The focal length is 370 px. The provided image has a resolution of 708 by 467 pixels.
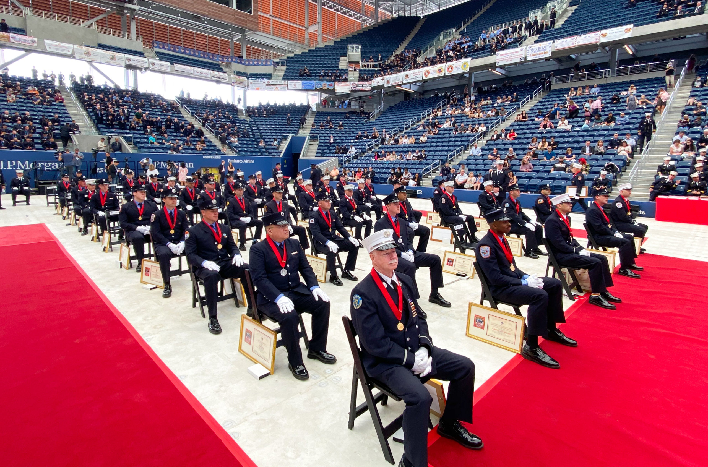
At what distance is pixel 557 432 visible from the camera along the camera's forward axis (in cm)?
288

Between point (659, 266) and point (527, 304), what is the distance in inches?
189

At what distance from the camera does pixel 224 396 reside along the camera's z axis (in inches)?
131

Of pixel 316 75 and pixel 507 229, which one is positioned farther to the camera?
pixel 316 75

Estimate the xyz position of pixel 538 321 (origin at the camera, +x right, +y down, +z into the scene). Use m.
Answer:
(1.94, 0.92, 3.91)

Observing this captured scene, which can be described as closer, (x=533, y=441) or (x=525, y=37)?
(x=533, y=441)

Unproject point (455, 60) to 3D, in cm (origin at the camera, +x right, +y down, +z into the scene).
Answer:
(670, -1138, 2455)

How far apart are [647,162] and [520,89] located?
11280 millimetres

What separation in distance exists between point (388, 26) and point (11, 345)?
42.6 meters

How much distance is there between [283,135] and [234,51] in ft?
41.6

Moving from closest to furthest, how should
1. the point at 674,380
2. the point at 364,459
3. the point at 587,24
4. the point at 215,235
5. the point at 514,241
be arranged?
the point at 364,459, the point at 674,380, the point at 215,235, the point at 514,241, the point at 587,24

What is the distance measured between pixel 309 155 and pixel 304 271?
2642 centimetres

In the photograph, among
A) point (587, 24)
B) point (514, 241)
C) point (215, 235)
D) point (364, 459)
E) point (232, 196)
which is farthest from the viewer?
point (587, 24)

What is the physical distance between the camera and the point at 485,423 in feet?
9.82

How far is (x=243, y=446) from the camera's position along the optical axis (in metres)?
2.73

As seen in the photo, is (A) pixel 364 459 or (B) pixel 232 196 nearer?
(A) pixel 364 459

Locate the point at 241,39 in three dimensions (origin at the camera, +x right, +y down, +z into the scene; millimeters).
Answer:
(-10474, -18159, 34781)

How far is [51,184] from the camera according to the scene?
18.3 meters

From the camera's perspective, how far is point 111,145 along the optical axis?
68.1 feet

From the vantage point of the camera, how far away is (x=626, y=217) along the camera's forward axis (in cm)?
787

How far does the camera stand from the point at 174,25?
3203cm

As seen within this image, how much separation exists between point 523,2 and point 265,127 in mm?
23160

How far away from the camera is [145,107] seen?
86.8 ft
